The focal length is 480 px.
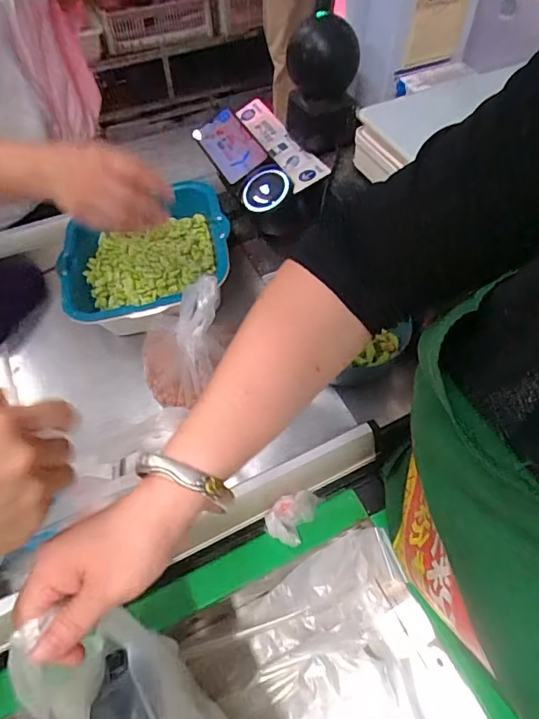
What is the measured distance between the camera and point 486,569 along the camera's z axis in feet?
0.85

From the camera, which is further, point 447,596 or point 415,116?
point 415,116

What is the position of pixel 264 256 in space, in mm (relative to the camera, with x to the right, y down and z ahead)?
(-6, -162, 758)

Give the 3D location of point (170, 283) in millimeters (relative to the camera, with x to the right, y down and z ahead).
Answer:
(-137, -106, 678)

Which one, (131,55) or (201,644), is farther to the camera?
(131,55)

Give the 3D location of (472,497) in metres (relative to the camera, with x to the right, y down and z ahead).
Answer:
(0.111, 0.075, 0.259)

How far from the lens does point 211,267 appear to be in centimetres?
70.4

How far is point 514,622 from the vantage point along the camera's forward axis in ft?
0.80

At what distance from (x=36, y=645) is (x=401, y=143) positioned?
0.66m

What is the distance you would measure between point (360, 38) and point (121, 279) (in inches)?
18.28

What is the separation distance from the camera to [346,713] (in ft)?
1.73

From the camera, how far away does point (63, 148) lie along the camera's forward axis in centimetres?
45.8

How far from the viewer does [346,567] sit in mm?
559

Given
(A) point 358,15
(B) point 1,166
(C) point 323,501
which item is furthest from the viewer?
(A) point 358,15

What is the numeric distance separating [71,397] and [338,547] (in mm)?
431

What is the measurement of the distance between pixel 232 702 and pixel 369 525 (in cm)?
25.0

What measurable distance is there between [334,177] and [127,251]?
1.052 feet

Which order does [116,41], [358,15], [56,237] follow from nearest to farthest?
[358,15]
[56,237]
[116,41]

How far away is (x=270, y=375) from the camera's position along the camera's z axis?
1.035ft

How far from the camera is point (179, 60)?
2428mm

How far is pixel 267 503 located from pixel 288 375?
0.841 ft

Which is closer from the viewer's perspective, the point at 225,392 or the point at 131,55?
the point at 225,392

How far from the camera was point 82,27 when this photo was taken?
6.683ft
